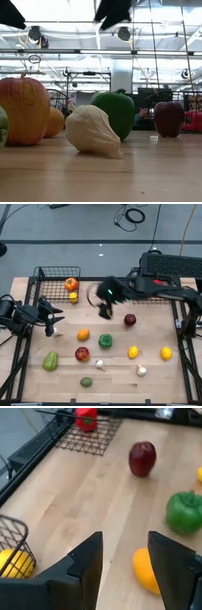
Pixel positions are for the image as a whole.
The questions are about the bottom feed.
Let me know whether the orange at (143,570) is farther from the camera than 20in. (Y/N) N
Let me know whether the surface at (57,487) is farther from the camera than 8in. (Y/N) Y
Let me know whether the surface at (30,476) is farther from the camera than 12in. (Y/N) Y
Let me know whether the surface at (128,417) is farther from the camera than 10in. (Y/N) Y
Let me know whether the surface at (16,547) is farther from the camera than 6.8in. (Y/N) Y
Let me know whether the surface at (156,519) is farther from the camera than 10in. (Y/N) Y
